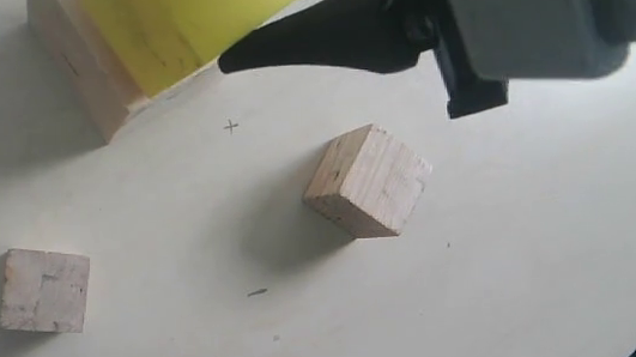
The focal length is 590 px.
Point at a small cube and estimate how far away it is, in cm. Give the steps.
Pixel: (46, 284)
Endpoints: (41, 331), (49, 252)
Apparent span = √((49 - 41)² + (331 - 252)²) = 79 px
Actual span ≈ 3.9 cm
Depth = focal length · actual span / apparent span = 590 · 3.9 / 79 = 29.1 cm
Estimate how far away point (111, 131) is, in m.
0.317
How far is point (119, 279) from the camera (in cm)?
34.2
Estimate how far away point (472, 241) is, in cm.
43.0
